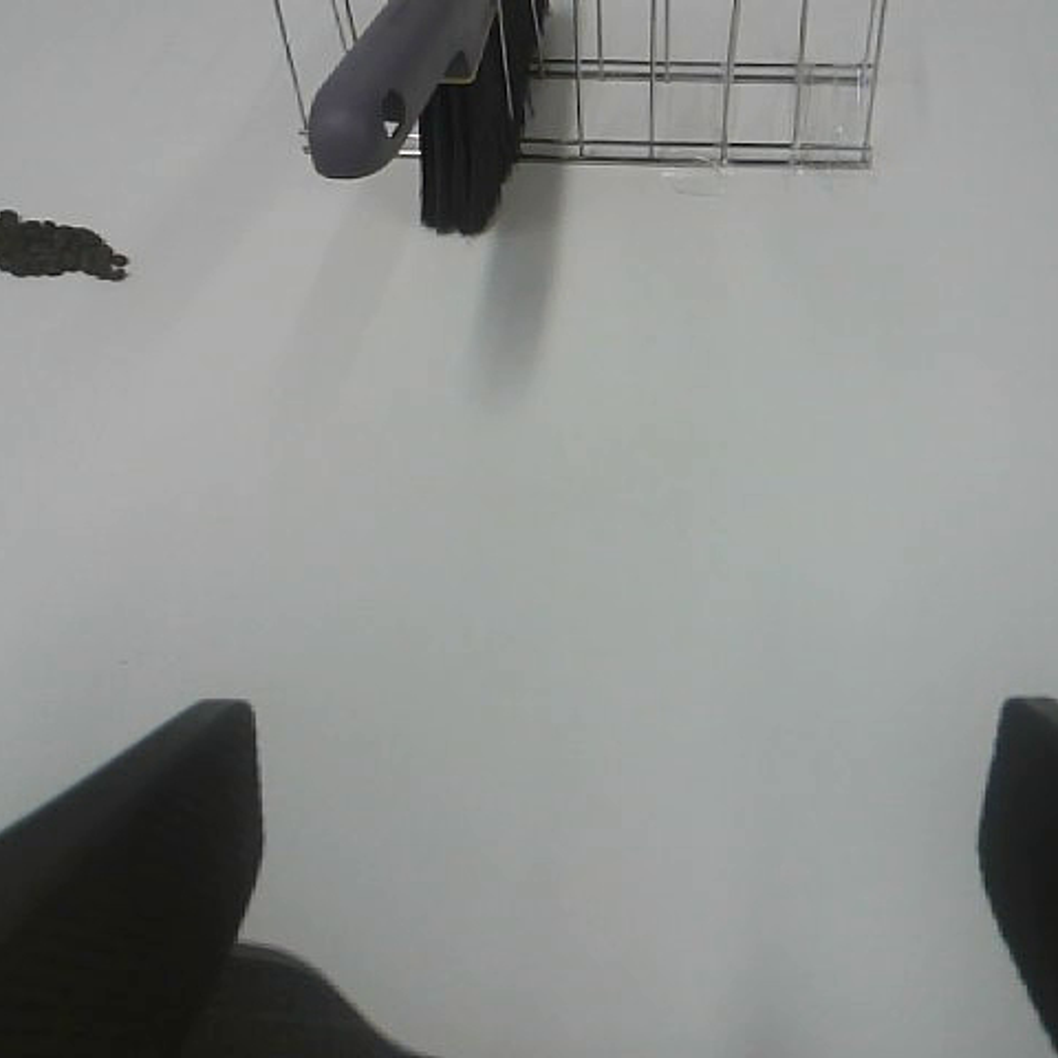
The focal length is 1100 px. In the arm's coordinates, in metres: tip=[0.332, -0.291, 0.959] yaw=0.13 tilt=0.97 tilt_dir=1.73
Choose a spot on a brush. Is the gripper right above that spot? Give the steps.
Brush: at (391, 76)
Going straight down, the gripper lands: below the image
Gap right in the image ~ -0.082 m
Gap up in the image ~ 0.306 m
Image right, in the arm's axes = (cos(yaw), sin(yaw)) = (cos(0.13), sin(0.13)) = (0.992, 0.130)
Image up, in the arm's axes = (-sin(yaw), cos(yaw)) = (-0.130, 0.992)
Move = gap right * image right + gap up * image up = -0.082 * (0.992, 0.130) + 0.306 * (-0.130, 0.992) = (-0.121, 0.293) m
Goal = tip + move = (0.332, -0.291) + (-0.121, 0.293) = (0.211, 0.002) m
Length of the move = sqrt((-0.121)**2 + 0.293**2) = 0.317 m
Lined up (within 0.02 m)? 0.317 >= 0.02, so no
